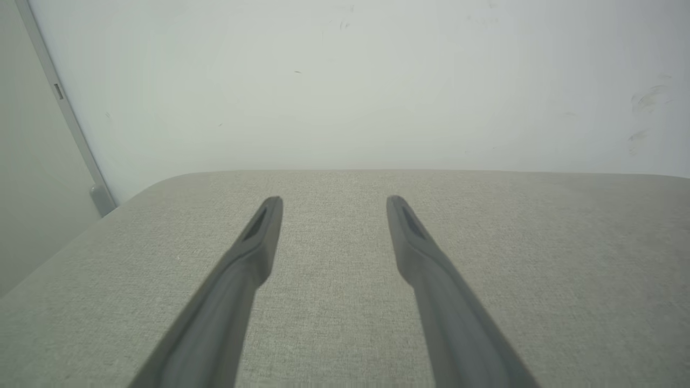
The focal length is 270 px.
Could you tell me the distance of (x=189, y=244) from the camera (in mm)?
314

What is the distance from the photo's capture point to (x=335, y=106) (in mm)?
638

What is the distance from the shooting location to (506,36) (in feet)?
1.813

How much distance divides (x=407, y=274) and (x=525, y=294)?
0.229m

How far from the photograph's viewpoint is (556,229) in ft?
1.041

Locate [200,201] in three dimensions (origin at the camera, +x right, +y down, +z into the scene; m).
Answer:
(-0.226, 0.024, 0.409)

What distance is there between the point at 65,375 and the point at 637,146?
3.668 feet

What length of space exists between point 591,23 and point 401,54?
41.1 cm

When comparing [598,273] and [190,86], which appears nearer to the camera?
[598,273]

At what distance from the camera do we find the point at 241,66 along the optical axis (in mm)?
604

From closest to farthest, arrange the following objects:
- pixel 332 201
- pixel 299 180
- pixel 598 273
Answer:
pixel 598 273 → pixel 332 201 → pixel 299 180

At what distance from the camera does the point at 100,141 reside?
71.0 cm

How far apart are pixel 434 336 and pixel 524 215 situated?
1.168ft

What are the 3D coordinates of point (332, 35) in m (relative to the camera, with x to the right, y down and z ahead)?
(-0.025, -0.328, 0.569)

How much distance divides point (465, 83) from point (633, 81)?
40.2 centimetres

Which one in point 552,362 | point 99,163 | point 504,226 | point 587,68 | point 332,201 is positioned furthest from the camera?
point 99,163

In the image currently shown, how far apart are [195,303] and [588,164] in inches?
36.44

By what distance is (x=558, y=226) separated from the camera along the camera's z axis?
1.053ft

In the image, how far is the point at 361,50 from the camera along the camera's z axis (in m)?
0.580

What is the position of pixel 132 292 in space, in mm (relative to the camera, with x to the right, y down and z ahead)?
(-211, 106, 253)

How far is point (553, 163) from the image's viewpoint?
68.2 cm

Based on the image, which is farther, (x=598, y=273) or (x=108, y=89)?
(x=108, y=89)

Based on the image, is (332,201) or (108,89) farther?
(108,89)
